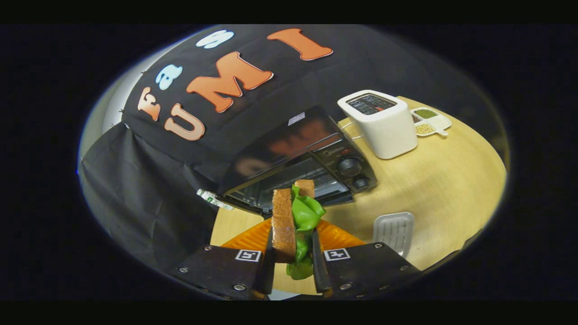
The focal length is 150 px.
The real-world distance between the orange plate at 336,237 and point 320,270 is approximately 4 cm.
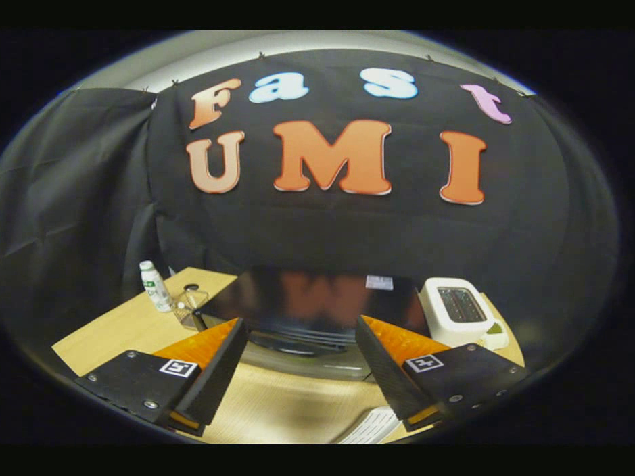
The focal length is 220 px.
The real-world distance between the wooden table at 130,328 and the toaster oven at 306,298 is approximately 60 cm.
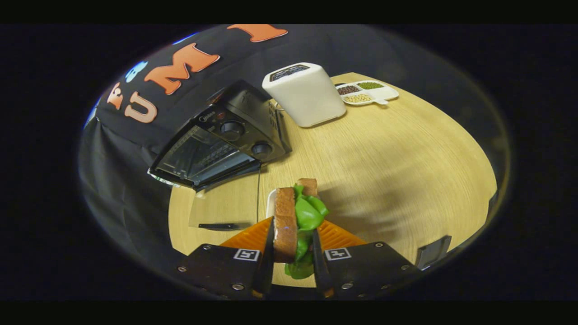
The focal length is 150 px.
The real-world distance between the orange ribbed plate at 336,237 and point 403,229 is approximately 13 cm.
